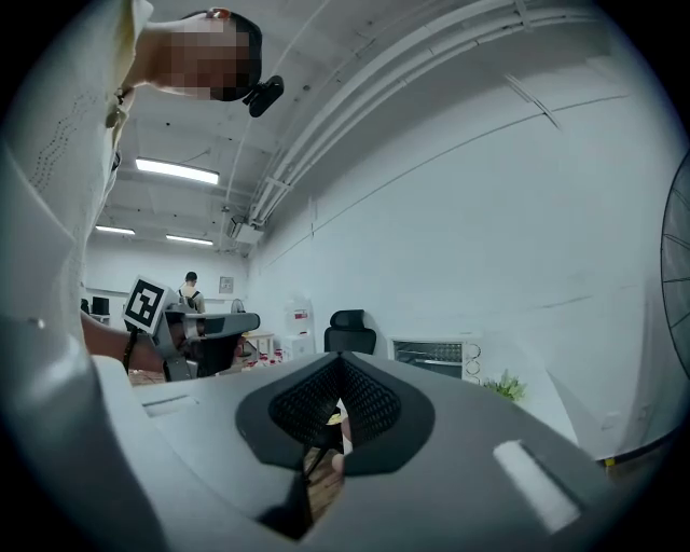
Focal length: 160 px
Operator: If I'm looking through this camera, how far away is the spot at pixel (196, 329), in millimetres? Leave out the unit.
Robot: 157
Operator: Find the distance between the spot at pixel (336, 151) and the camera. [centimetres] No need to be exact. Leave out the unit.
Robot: 188
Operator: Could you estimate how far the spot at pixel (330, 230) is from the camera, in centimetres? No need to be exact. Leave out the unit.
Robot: 179
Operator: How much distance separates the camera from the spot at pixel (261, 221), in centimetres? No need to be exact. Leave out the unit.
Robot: 283
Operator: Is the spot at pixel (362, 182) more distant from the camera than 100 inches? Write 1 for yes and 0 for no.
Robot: 0
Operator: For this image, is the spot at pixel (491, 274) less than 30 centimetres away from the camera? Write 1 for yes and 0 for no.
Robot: 0
